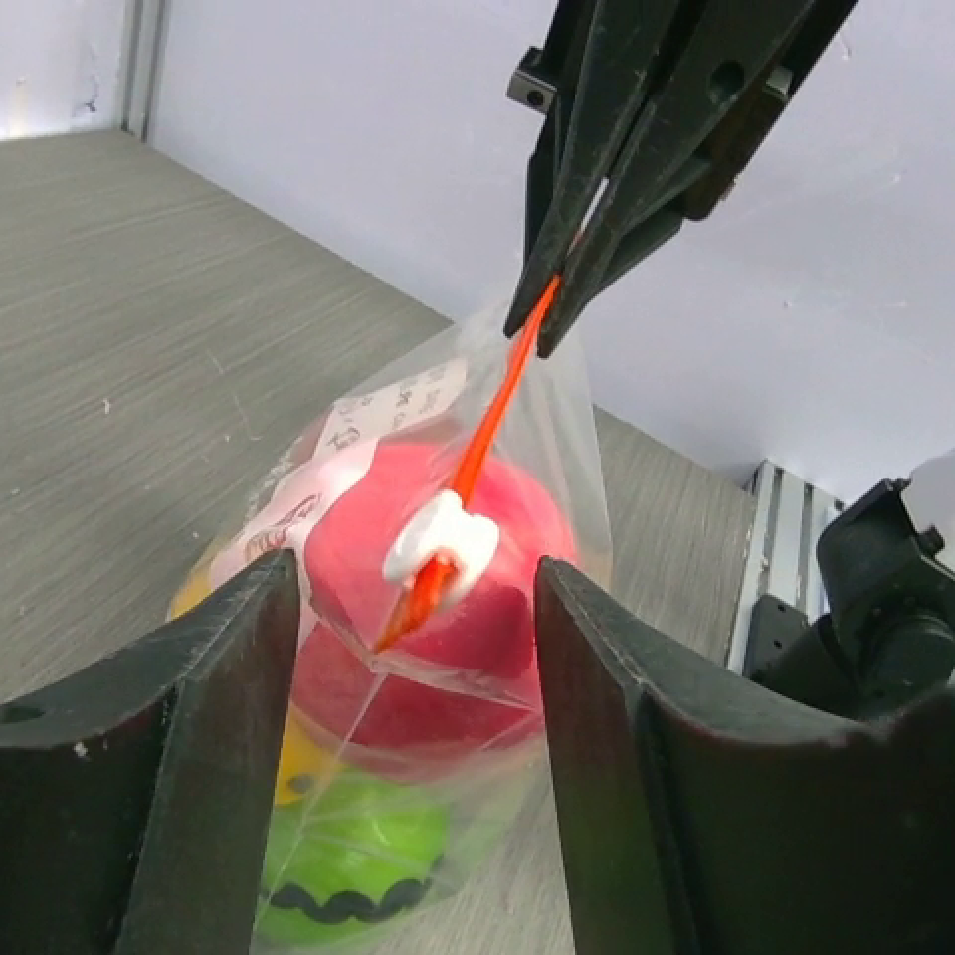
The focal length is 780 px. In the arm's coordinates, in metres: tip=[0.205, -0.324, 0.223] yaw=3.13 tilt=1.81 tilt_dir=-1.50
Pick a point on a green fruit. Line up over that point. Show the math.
Green fruit: pixel (353, 850)
Going straight down, the gripper lands at: (362, 683)
Error right in the image ≈ 0.021 m
Error up in the image ≈ 0.009 m (measured in the arm's xy plane; from this camera angle, the point appears below the landing spot)
Image right, in the arm's axes = (cos(yaw), sin(yaw)) = (cos(3.13), sin(3.13)) = (-1.000, 0.012)
Image up, in the arm's axes = (-sin(yaw), cos(yaw)) = (-0.012, -1.000)
Move = error right * image right + error up * image up = 0.021 * (-1.000, 0.012) + 0.009 * (-0.012, -1.000) = (-0.021, -0.009) m
Target = tip + move = (0.205, -0.324) + (-0.021, -0.009) = (0.184, -0.333) m
Distance to move = sqrt((-0.021)^2 + (-0.009)^2) = 0.023 m
Lined up already (within 0.02 m)? 0.023 >= 0.02, so no
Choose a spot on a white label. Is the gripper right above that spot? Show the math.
White label: pixel (371, 416)
Going straight down, the gripper lands at: (362, 683)
Error right in the image ≈ -0.006 m
Error up in the image ≈ 0.092 m
Image right, in the arm's axes = (cos(yaw), sin(yaw)) = (cos(3.13), sin(3.13)) = (-1.000, 0.012)
Image up, in the arm's axes = (-sin(yaw), cos(yaw)) = (-0.012, -1.000)
Move = error right * image right + error up * image up = -0.006 * (-1.000, 0.012) + 0.092 * (-0.012, -1.000) = (0.005, -0.092) m
Target = tip + move = (0.205, -0.324) + (0.005, -0.092) = (0.210, -0.416) m
Distance to move = sqrt(0.005^2 + (-0.092)^2) = 0.092 m
Lined up (within 0.02 m)? 0.092 >= 0.02, so no
